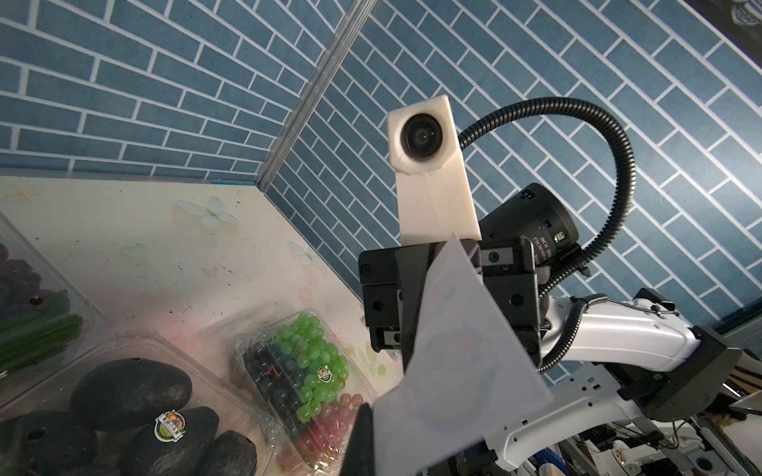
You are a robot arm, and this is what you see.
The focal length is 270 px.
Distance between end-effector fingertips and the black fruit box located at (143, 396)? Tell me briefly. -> The black fruit box located at (143, 396) is 26.4 centimetres away.
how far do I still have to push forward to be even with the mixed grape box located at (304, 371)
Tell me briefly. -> Approximately 19.4 centimetres.
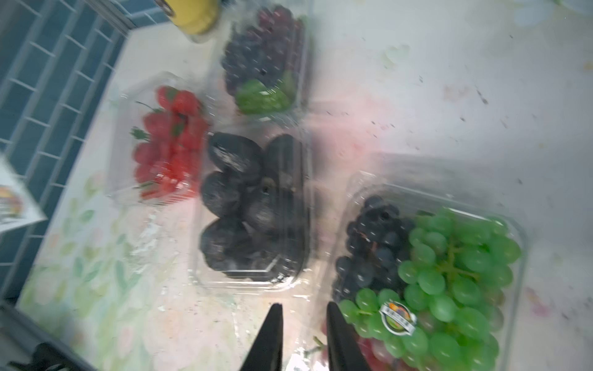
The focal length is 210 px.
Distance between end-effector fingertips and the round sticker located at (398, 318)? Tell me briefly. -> The round sticker located at (398, 318) is 10.7 centimetres away.
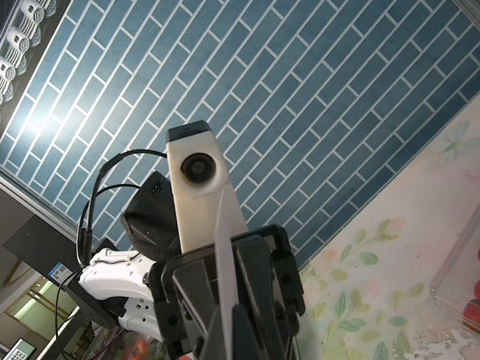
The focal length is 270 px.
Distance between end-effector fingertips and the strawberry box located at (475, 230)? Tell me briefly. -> The strawberry box located at (475, 230) is 39.4 centimetres away.
